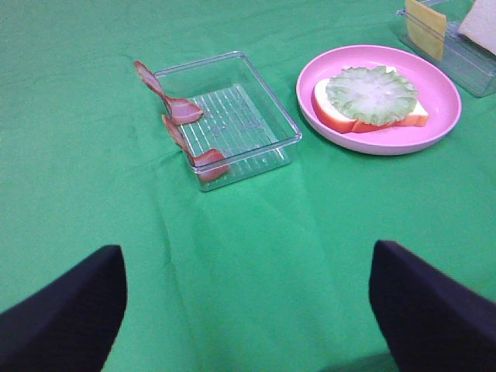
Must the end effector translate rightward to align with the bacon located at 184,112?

No.

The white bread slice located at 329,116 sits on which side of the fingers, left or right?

Looks like right.

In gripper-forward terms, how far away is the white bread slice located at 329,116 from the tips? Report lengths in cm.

Estimated 38.3 cm.

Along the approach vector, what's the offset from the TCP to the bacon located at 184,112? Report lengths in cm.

42.2 cm ahead.

